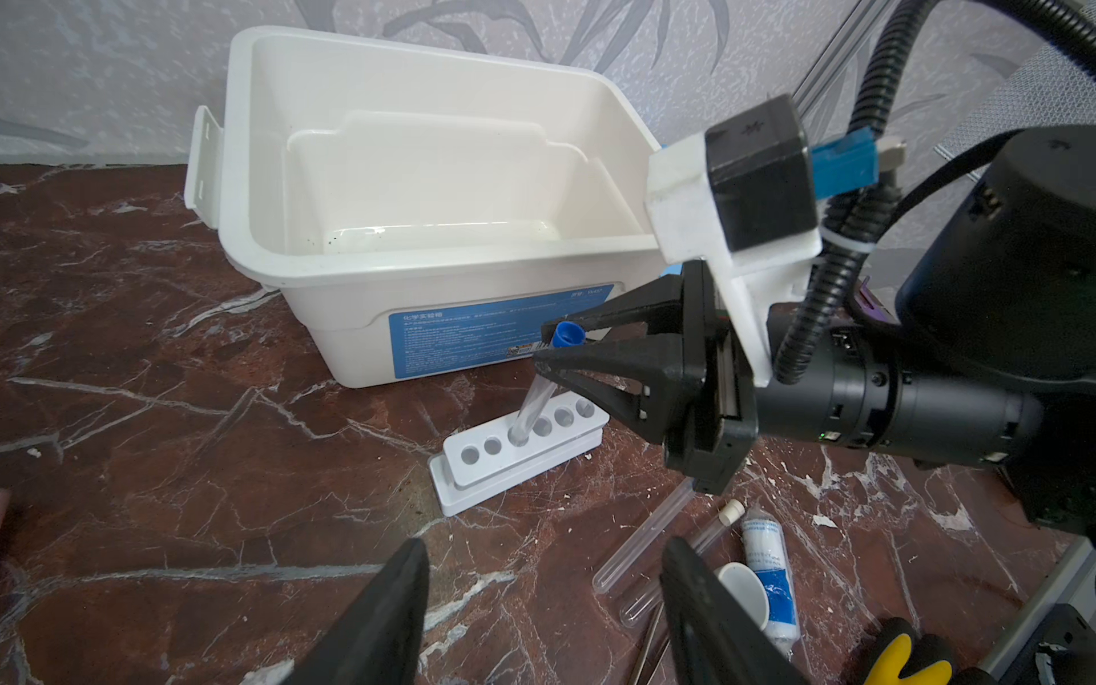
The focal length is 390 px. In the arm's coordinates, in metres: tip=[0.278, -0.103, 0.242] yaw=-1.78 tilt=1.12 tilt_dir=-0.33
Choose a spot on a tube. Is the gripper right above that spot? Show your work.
Tube: at (633, 609)
Going straight down, the gripper lands at: (460, 619)
Error right in the image ≈ 0.137 m
Error up in the image ≈ 0.007 m
Image right, in the arm's axes = (cos(yaw), sin(yaw)) = (cos(-1.78), sin(-1.78)) = (-0.208, -0.978)
Image up, in the arm's axes = (-sin(yaw), cos(yaw)) = (0.978, -0.208)
Move = error right × image right + error up × image up = 0.137 × (-0.208, -0.978) + 0.007 × (0.978, -0.208) = (-0.022, -0.135) m
Target = tip + move = (0.278, -0.103) + (-0.022, -0.135) = (0.256, -0.238) m
Length of the move = √((-0.022)² + (-0.135)²) = 0.137 m
Lined up (within 0.02 m)? 0.137 ≥ 0.02, so no
